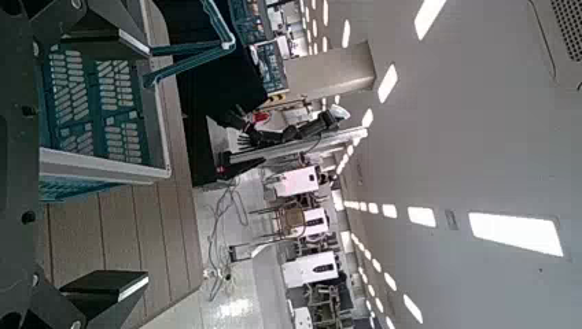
- Which of these is closer to the viewer: the spot at pixel (x=191, y=221) or the spot at pixel (x=553, y=128)?
A: the spot at pixel (x=191, y=221)
B: the spot at pixel (x=553, y=128)
- A: the spot at pixel (x=191, y=221)
- Is the spot at pixel (x=475, y=267) less than 2 m away from where the picture was taken?
A: No
B: Yes
- A: No
- Is it the case that the spot at pixel (x=493, y=141) is closer to the camera than the spot at pixel (x=544, y=87)?
A: No
B: Yes
- A: No
- Tell me the distance from the viewpoint to the spot at pixel (x=472, y=272).
A: 6.57 m
B: 3.23 m
C: 1.59 m
D: 13.35 m
- B: 3.23 m
- Quick one: depth of the spot at pixel (x=559, y=246)?
A: 1.32 m
B: 0.85 m
C: 3.19 m
D: 2.05 m
- D: 2.05 m
